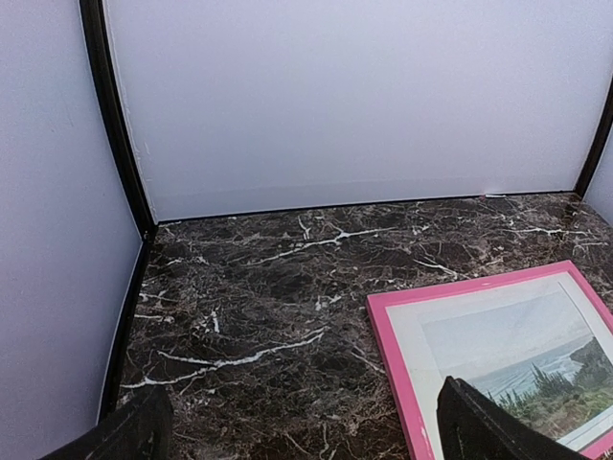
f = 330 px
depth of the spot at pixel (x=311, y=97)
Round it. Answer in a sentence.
The spot at pixel (x=311, y=97) is at a depth of 0.54 meters.
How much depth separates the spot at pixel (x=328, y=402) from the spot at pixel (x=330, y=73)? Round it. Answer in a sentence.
The spot at pixel (x=330, y=73) sits deeper in the scene than the spot at pixel (x=328, y=402), by 0.17 meters.
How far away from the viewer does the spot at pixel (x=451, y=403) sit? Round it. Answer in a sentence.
The distance from the camera to the spot at pixel (x=451, y=403) is 0.08 meters.
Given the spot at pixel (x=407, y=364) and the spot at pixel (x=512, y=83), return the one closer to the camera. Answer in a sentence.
When the spot at pixel (x=407, y=364) and the spot at pixel (x=512, y=83) are compared by distance to the camera, the closer is the spot at pixel (x=407, y=364).
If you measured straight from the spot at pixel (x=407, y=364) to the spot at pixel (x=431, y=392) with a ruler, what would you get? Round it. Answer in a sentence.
The straight-line distance between the spot at pixel (x=407, y=364) and the spot at pixel (x=431, y=392) is 0.05 meters.
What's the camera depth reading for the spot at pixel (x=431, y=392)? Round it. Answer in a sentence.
The spot at pixel (x=431, y=392) has a depth from the camera of 0.34 meters.
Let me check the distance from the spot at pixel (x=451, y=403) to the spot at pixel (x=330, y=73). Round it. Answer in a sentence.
distance from the spot at pixel (x=451, y=403) to the spot at pixel (x=330, y=73) is roughly 0.55 meters
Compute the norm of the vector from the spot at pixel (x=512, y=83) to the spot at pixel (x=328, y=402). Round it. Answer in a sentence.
A string stretched from the spot at pixel (x=512, y=83) to the spot at pixel (x=328, y=402) would measure 0.70 meters.
